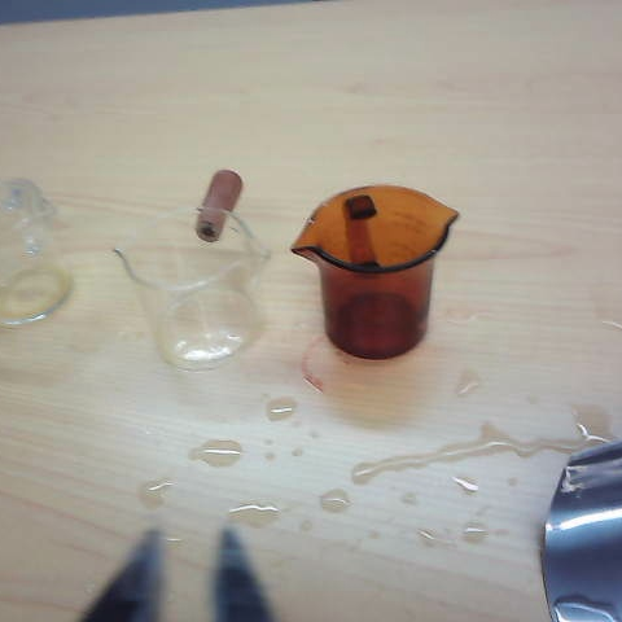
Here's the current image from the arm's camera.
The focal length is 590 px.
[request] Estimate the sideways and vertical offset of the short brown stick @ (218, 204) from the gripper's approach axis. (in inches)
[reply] It's 0.4 inches left and 1.4 inches down.
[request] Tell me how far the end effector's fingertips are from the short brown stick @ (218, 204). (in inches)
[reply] 9.3 inches in a straight line.
